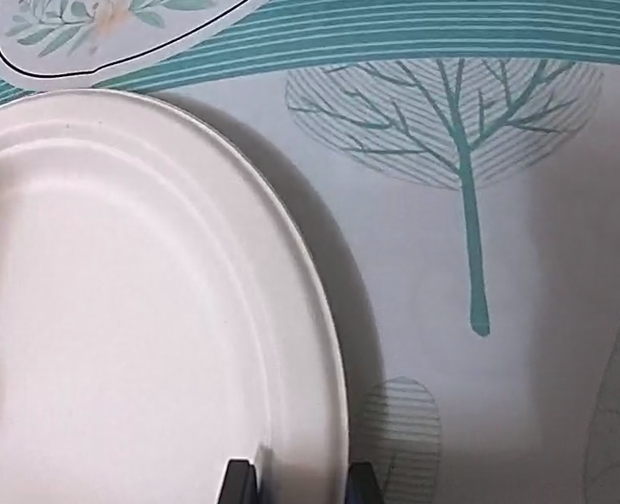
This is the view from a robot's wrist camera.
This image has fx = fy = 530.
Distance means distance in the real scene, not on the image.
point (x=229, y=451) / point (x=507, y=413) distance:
3 in.
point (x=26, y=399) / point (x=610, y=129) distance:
8 in.
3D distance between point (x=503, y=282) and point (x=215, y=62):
5 in.
